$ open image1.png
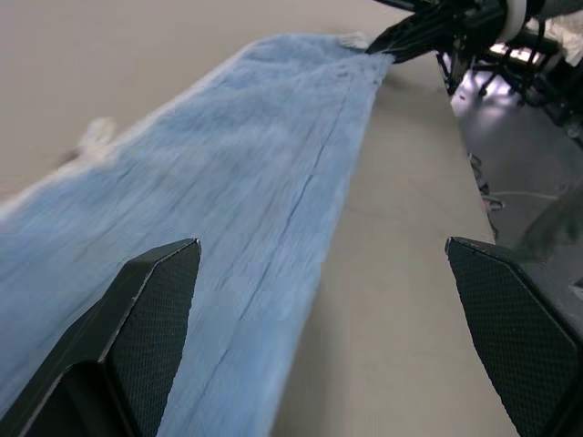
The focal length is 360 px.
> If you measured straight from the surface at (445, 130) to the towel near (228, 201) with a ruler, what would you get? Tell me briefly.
Close to 19.6 centimetres.
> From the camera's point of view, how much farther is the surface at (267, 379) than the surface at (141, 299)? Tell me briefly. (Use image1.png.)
4.6 centimetres.
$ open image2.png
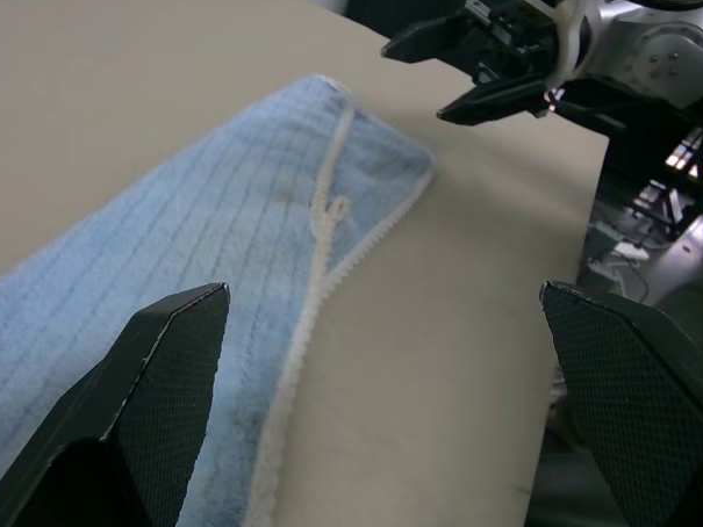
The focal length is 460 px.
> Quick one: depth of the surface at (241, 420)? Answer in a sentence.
It's 16.2 centimetres away.
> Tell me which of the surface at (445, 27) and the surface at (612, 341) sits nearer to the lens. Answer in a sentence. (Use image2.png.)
The surface at (612, 341) is in front.
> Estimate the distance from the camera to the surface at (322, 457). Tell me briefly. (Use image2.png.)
Estimated at 16.4 centimetres.
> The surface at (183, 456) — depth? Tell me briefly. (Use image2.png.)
Around 7.5 centimetres.
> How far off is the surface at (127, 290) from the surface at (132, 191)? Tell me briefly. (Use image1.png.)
9.5 centimetres or so.
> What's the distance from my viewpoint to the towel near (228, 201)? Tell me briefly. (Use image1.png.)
16.0 centimetres, roughly.
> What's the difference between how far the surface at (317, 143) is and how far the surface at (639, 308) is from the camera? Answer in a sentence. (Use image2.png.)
The surface at (317, 143) is 25.9 centimetres farther back.
